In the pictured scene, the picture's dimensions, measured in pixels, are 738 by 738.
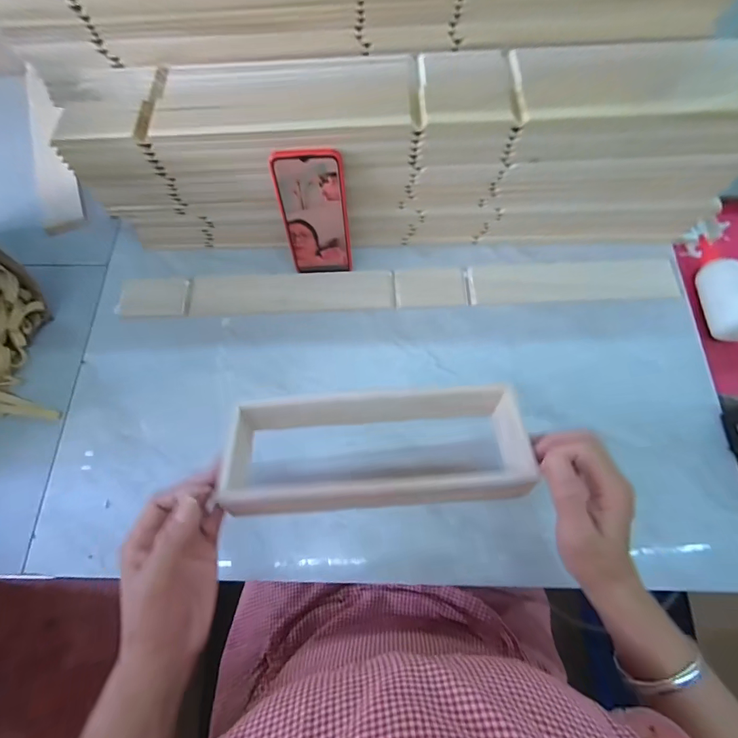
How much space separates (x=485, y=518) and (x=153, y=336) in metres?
0.48

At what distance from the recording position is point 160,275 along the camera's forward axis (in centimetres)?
53.8

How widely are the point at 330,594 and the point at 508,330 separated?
40.3cm

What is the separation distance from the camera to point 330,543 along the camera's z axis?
0.42 meters

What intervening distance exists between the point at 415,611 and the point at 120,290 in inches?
22.43

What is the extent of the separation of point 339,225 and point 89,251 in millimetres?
383

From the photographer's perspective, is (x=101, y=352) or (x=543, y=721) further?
(x=101, y=352)

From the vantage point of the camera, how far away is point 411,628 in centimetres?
42.7

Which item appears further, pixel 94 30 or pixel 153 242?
pixel 153 242

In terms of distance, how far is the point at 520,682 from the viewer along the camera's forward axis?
238 millimetres

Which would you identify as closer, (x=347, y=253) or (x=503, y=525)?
(x=503, y=525)

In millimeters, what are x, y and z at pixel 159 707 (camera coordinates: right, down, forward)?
(-150, 243, 274)

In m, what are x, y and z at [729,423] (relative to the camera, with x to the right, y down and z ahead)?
(0.413, 0.062, 0.437)

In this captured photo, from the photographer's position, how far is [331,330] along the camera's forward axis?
0.52m

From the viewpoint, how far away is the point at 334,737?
20.2 centimetres

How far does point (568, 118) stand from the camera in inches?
14.64

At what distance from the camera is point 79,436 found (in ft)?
1.55

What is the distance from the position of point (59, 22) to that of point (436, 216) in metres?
0.45

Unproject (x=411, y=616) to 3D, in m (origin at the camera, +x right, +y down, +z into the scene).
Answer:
(0.049, 0.288, 0.444)

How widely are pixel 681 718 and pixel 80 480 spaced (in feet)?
1.97

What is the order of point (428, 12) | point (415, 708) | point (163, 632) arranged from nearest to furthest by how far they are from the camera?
point (415, 708) < point (163, 632) < point (428, 12)

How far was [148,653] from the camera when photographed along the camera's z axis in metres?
0.27

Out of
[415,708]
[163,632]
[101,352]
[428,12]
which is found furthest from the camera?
[101,352]
